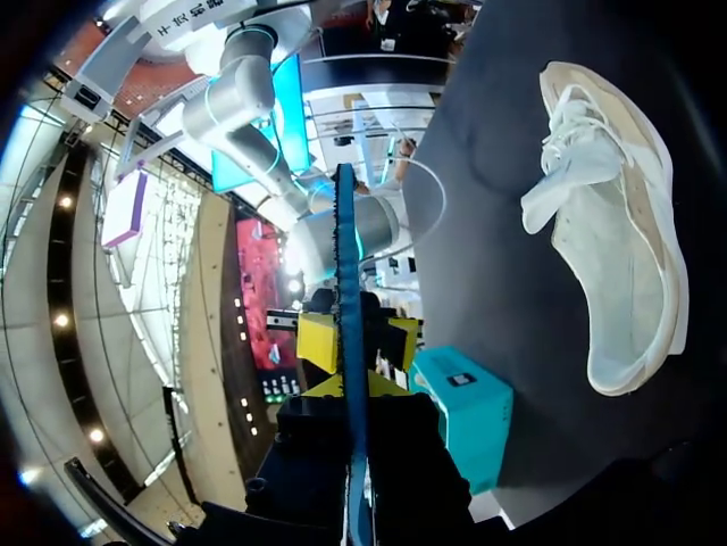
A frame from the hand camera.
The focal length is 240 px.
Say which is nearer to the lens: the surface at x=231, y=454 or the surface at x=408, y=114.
surface at x=408, y=114

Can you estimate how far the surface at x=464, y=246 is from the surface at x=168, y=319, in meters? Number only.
5.71

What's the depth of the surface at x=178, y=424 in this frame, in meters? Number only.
3.36

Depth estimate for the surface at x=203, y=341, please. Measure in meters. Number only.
4.68

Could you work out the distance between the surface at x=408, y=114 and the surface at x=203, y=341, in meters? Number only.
5.87

